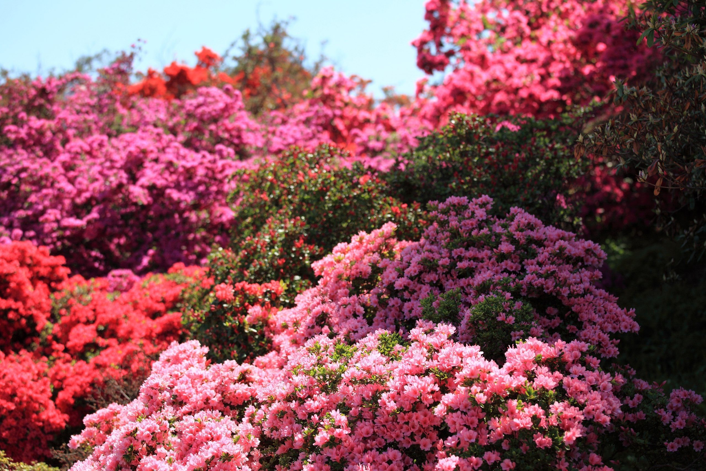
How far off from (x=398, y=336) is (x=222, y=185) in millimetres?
5569

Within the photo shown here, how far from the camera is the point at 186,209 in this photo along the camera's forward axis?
827 centimetres

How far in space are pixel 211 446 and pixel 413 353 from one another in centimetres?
134

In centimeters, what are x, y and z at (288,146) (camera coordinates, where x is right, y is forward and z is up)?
(-118, 959, 162)

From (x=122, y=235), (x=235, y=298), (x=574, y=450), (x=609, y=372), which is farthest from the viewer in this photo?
(x=122, y=235)

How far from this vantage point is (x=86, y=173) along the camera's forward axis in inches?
326

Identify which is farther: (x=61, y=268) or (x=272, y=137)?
(x=272, y=137)

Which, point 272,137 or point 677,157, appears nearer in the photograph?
point 677,157

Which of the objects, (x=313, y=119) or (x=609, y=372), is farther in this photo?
(x=313, y=119)

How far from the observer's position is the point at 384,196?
5770mm

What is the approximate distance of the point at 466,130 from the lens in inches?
237

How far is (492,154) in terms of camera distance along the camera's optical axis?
224 inches

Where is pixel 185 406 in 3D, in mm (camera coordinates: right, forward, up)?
(-1178, 3682, -1202)

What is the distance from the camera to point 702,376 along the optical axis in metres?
6.38

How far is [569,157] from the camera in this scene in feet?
18.9

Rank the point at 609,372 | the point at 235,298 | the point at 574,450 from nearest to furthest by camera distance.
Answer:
the point at 574,450
the point at 609,372
the point at 235,298

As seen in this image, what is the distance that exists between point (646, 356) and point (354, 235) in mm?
4766

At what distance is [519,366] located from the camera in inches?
115

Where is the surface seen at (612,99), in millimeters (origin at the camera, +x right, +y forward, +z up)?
(3501, 7078, 1831)

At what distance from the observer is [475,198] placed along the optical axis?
513 cm

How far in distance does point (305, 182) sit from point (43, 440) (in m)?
3.65

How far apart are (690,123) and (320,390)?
134 inches

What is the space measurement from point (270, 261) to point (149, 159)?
416cm
